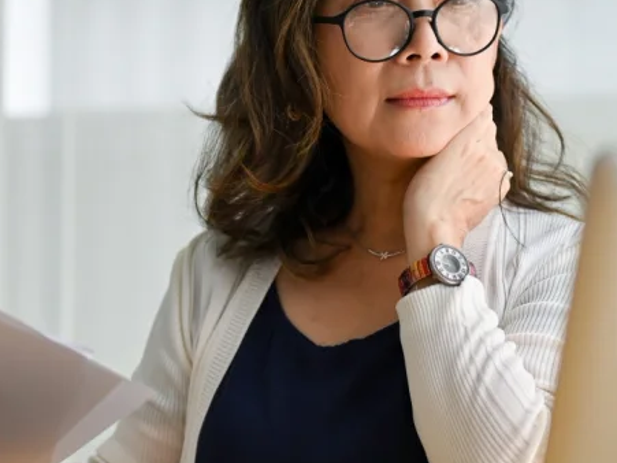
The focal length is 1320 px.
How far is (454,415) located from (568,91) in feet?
6.23

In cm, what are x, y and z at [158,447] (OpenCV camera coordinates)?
(-18, 26, 162)

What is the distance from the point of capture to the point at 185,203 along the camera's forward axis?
3.13m

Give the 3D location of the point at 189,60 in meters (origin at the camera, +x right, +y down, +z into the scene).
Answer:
(-0.28, -0.41, 3.15)

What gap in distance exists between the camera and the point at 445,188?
1.51 metres

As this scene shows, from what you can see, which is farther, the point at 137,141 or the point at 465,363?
the point at 137,141

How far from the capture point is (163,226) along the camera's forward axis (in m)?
3.14

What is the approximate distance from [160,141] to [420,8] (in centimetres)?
164

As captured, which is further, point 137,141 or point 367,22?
point 137,141

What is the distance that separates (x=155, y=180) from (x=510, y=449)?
2013 millimetres

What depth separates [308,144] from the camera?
1685 millimetres

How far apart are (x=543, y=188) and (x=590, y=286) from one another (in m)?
1.35

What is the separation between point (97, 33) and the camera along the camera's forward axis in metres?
3.16

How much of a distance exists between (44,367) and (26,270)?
2208 millimetres

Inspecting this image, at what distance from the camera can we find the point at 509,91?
179 centimetres

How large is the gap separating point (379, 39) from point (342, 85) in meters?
0.08

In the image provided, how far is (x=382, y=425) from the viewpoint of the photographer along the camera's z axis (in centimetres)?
148

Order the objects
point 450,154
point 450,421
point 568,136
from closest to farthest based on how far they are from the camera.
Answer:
point 450,421 → point 450,154 → point 568,136

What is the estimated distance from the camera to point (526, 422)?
4.09ft

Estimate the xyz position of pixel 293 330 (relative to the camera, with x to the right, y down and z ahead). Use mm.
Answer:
(-19, 119, 1602)

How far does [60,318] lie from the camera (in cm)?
315

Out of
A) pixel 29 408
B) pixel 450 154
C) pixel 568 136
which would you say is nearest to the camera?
pixel 29 408

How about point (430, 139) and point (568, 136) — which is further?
point (568, 136)
